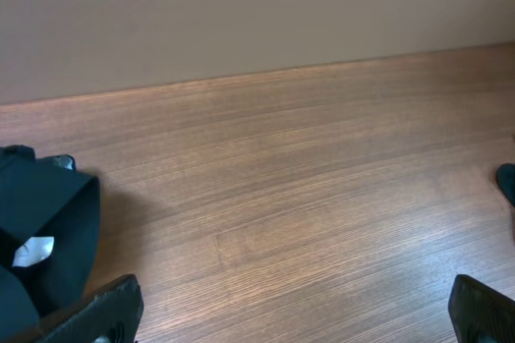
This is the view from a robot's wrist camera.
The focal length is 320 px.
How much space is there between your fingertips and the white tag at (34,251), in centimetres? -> Around 33.1 centimeters to the white tag at (34,251).
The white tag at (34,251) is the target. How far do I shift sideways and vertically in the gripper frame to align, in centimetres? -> The gripper should go 25.4 centimeters left and 12.5 centimeters down.
